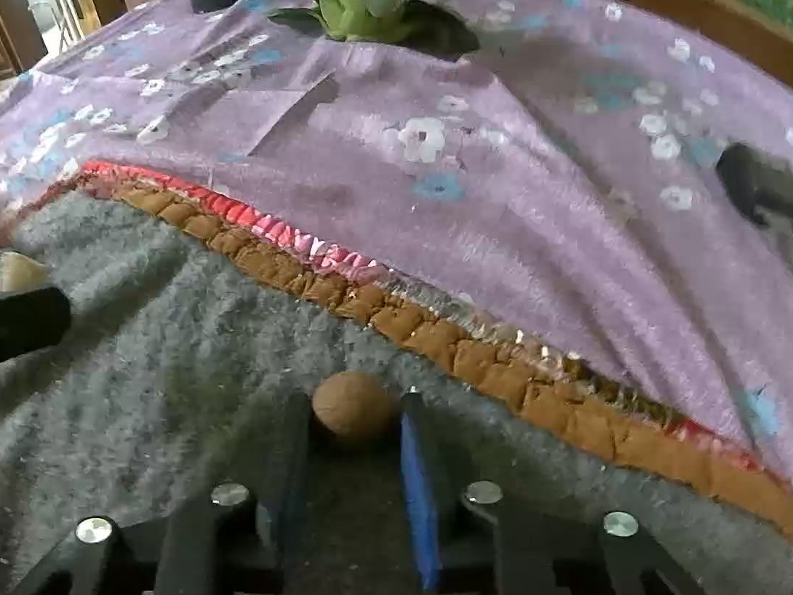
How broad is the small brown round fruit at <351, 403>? about 1.7 centimetres
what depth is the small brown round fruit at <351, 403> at about 10.8 centimetres
